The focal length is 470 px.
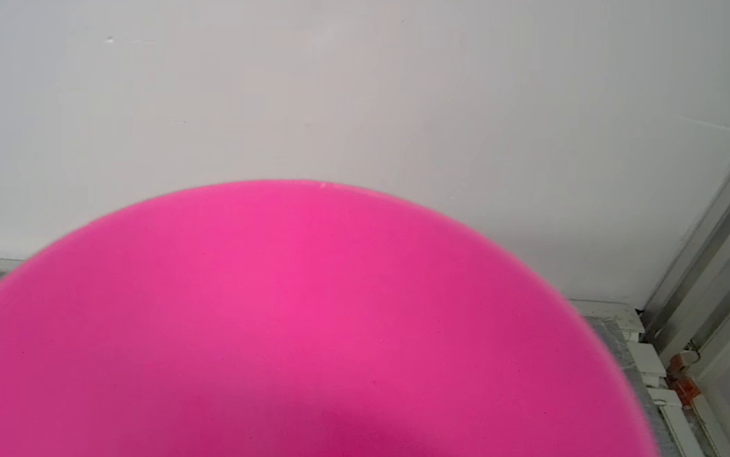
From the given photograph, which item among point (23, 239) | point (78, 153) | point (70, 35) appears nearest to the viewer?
point (70, 35)

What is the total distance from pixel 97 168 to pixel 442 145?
0.203 metres

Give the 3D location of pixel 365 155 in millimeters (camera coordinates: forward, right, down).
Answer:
(267, -3, -36)

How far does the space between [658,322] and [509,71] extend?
0.594ft

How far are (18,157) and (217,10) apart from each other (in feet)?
0.522

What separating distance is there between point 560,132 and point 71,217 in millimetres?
292

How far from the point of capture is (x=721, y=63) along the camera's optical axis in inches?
9.87

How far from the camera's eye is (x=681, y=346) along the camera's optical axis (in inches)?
12.57

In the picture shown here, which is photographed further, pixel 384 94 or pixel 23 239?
pixel 23 239

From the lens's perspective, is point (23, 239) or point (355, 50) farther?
point (23, 239)

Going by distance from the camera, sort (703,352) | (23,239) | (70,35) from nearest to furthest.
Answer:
(70,35) < (23,239) < (703,352)

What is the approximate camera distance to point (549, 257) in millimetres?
303

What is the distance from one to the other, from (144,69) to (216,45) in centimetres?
4.3

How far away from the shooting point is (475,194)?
0.280 m

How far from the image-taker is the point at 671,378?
0.321m

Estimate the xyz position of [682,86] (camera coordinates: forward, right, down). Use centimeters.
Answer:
(25.5, 13.9, -5.8)

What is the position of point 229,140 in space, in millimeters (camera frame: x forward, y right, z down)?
(261, -78, -46)

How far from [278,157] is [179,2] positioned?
87mm

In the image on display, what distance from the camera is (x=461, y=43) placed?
9.47 inches

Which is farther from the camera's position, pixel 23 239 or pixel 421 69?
pixel 23 239

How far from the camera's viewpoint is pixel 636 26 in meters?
0.240

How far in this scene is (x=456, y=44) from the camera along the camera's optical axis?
0.241 m

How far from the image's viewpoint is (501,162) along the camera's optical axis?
272mm
